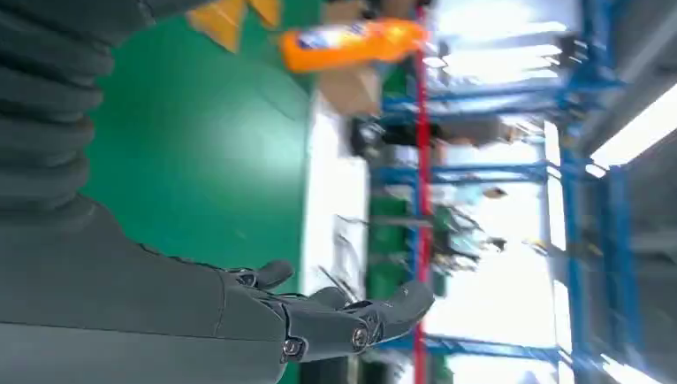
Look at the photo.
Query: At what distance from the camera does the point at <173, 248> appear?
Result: The camera is 47.5 cm from the point at <173, 248>.
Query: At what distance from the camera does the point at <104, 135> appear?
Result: The camera is 38.6 cm from the point at <104, 135>.
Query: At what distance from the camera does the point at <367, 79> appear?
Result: The camera is 96.9 cm from the point at <367, 79>.
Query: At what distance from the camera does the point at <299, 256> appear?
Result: The camera is 85.2 cm from the point at <299, 256>.
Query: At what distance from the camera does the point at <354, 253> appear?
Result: The camera is 130.0 cm from the point at <354, 253>.
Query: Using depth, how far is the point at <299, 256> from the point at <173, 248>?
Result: Roughly 40.1 cm.
